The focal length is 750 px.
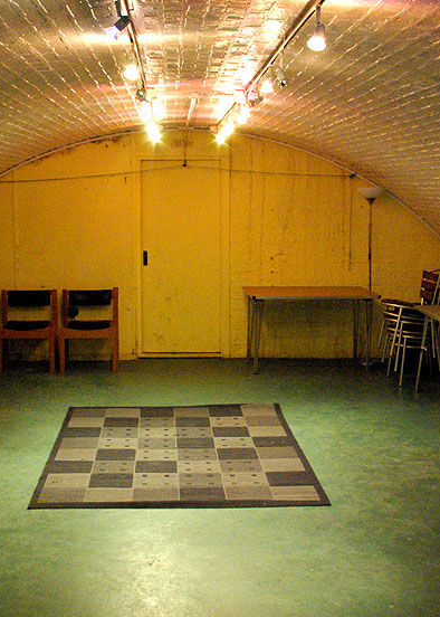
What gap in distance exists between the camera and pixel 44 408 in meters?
7.11

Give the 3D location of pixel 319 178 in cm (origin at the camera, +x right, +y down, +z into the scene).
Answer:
(125, -164, 947)

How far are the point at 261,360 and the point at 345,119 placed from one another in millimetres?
3755

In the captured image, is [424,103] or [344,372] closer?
[424,103]

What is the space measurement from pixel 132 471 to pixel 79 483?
43 centimetres

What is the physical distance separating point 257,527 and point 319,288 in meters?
4.86

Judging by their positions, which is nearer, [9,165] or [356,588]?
[356,588]

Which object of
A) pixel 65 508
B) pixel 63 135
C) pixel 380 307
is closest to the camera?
pixel 65 508

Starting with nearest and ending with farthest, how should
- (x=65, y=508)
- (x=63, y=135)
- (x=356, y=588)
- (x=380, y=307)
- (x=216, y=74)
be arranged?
(x=356, y=588), (x=65, y=508), (x=216, y=74), (x=63, y=135), (x=380, y=307)

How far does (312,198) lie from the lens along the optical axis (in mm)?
9480

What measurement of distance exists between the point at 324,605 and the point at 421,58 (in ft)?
9.45

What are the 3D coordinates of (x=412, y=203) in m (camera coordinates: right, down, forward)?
(2.24, -1.22, 8.89)

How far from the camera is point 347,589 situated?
3882mm

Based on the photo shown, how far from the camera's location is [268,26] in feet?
13.9

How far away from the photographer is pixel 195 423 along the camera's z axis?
6692 mm

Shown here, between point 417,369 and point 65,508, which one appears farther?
point 417,369

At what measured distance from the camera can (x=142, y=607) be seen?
12.0ft

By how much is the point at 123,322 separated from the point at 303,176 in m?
2.92

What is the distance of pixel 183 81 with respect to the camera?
6.07 metres

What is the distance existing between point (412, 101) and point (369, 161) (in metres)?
3.05

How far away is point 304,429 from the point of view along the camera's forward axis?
6559mm

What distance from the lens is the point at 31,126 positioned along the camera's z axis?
679 centimetres

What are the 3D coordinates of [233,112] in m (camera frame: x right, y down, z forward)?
(0.14, -1.99, 7.56)
